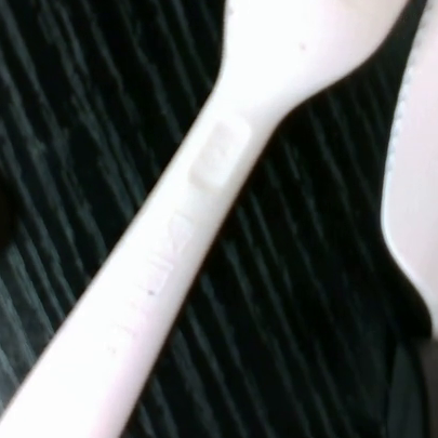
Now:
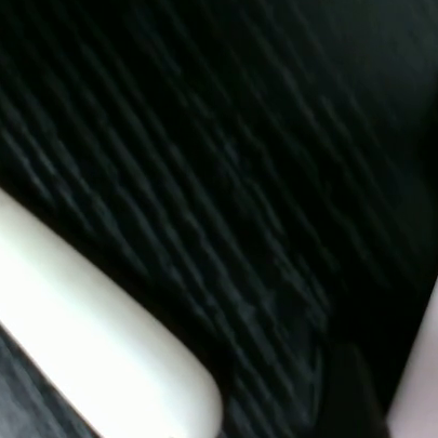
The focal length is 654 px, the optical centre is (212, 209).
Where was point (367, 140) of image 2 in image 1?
out of view
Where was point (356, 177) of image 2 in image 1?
[166, 23]
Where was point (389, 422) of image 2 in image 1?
on the gripper
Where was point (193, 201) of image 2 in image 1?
out of view
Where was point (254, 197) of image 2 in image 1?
[57, 25]
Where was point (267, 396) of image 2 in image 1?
[47, 239]
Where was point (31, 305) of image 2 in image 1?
out of view
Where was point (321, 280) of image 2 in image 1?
[117, 128]
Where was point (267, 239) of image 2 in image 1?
[66, 74]
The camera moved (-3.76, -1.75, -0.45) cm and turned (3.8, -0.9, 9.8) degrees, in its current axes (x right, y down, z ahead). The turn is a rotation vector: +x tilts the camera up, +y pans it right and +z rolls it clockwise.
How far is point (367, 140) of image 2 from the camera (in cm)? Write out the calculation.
Same point in image 1: out of view, so can't triangulate
Depth by eye ≈ 12.1 cm
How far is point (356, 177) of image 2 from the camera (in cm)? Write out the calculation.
Same point in image 1: (166, 23)
Lens distortion: small
Corrected for the turn = (166, 23) rotated by (-3.8, 0.9, -9.8) degrees = (150, 79)
Parallax in x = 150 - 356 = -206 px
Pixels from centre = 150 - 212 = -62 px
Depth = (focal length * move right - pixels from centre * move ahead) / parallax = (654 * (-3.76) - (-62) * (-0.45)) / (-206) = (-2459.04 - 27.9) / (-206) = -2486.94 / (-206) = 12.1 cm
